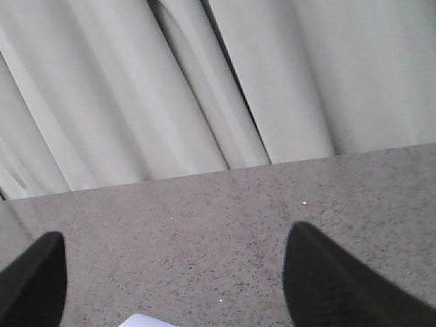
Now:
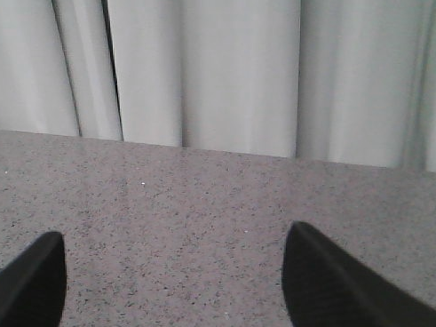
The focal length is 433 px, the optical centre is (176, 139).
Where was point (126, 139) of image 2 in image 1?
[274, 162]
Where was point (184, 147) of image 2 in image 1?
[338, 156]
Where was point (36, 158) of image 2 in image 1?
[194, 199]
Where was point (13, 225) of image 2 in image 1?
[191, 267]
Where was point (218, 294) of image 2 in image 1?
hidden
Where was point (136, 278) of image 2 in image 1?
hidden
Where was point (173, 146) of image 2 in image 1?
[326, 157]
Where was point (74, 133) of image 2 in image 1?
[222, 168]
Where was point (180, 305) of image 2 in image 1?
out of view
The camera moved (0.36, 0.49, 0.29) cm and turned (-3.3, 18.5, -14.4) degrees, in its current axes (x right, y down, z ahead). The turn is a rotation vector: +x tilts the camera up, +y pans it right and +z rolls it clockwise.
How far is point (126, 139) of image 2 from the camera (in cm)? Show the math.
Match in image 1: (274, 162)
Lens distortion: small
Corrected for the turn = (274, 162) rotated by (3.3, -18.5, 14.4) degrees = (128, 143)
Parallax in y = 143 - 139 = 4 px, too small to triangulate
Estimated depth ~ 68.0 cm
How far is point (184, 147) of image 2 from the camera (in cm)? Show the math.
Match in image 1: (338, 156)
Lens distortion: small
Corrected for the turn = (338, 156) rotated by (3.3, -18.5, 14.4) degrees = (187, 151)
Parallax in y = 151 - 147 = 4 px, too small to triangulate
Estimated depth ~ 65.7 cm
